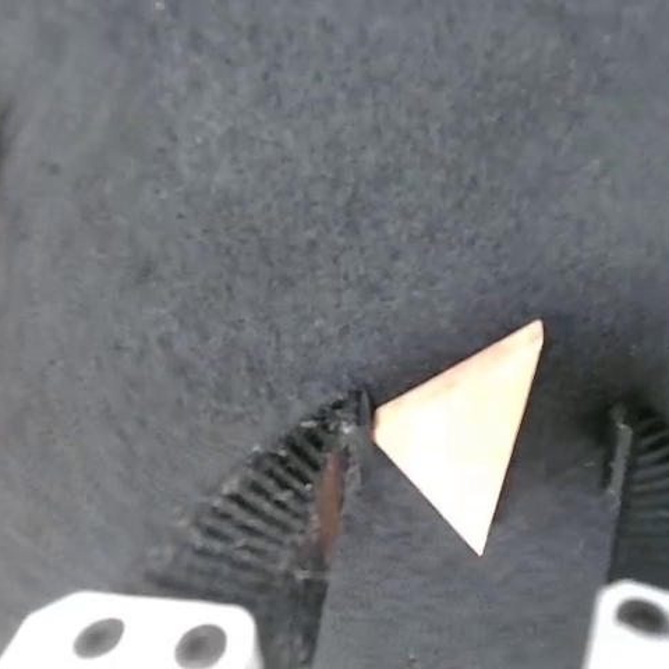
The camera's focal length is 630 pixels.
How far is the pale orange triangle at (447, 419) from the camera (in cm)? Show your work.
Actual size ≈ 2.5 cm
Opposite edges: (388, 402), (515, 439)
Size in pixels = √((515 - 388)² + (439 - 402)²) = 132 px
Distance from the camera = focal length · actual size / size in pixels = 630 · 2.5 / 132 = 11.9 cm
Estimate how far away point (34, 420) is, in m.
0.116
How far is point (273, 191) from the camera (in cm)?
9.8
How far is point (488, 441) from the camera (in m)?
0.119
